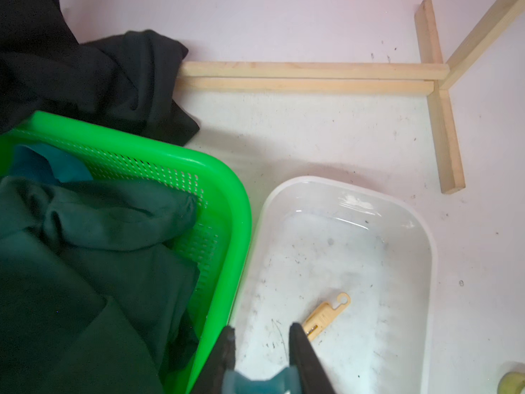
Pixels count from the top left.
Would the lens need a longer focus distance for the beige clothespin at pixel 325,314 than for the light blue clothespin at pixel 259,391? Format: JSON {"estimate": "yes"}
Viewed in portrait after a clockwise quarter-turn, does the white tray at pixel 424,238 lie toward the bottom or top? Format: JSON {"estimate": "bottom"}
If a lamp at the camera lit two equally pale objects, which would get less light, the light blue clothespin at pixel 259,391 or the beige clothespin at pixel 325,314? Format: JSON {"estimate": "the beige clothespin"}
